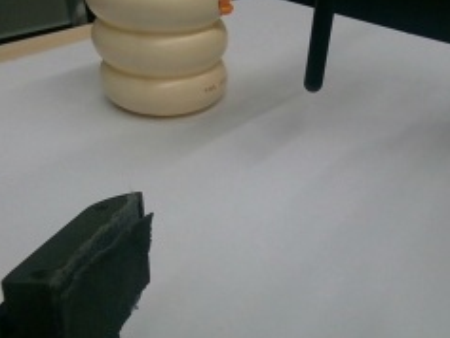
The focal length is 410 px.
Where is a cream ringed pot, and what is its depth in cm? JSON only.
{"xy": [156, 0], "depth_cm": 26.8}
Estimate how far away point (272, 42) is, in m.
0.481
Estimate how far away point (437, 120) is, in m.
0.369
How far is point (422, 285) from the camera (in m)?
0.219
